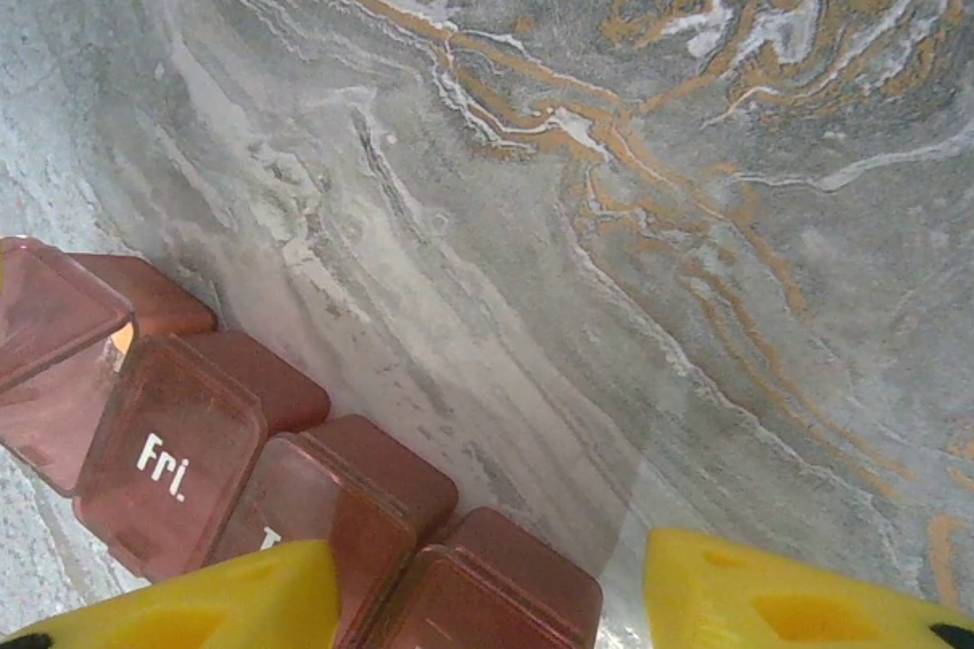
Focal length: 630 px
Operator question: is the cap seen at <195, 405> on the right of the gripper?
no
Forward distance along the gripper's axis, fingertips to the cap seen at <195, 405> (centimetres)? Digits only.
1.5
